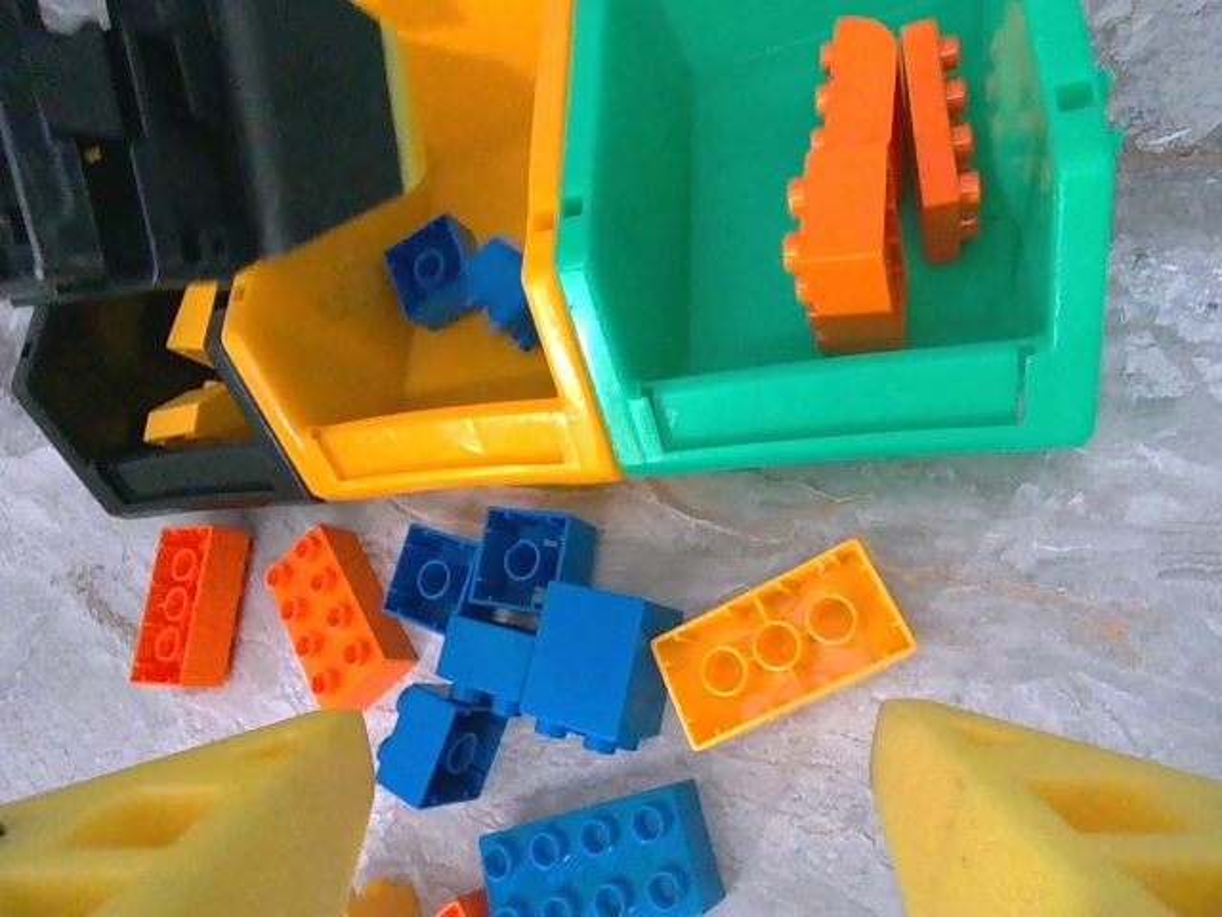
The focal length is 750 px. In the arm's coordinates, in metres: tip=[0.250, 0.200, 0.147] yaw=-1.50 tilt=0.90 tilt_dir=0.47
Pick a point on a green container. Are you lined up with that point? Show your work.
Green container: pixel (631, 268)
Spot straight below the gripper: (833, 737)
Gap right in the picture ~ -0.029 m
Gap up in the picture ~ 0.123 m
Picture right, in the arm's axes = (cos(yaw), sin(yaw)) = (cos(-1.50), sin(-1.50)) = (0.071, -0.997)
Picture up, in the arm's axes = (-sin(yaw), cos(yaw)) = (0.997, 0.071)
Move = gap right * picture right + gap up * picture up = -0.029 * (0.071, -0.997) + 0.123 * (0.997, 0.071) = (0.121, 0.038) m
Goal = tip + move = (0.250, 0.200) + (0.121, 0.038) = (0.371, 0.238) m
Length of the move = sqrt(0.121**2 + 0.038**2) = 0.127 m
Lined up (within 0.02 m)? 0.127 >= 0.02, so no
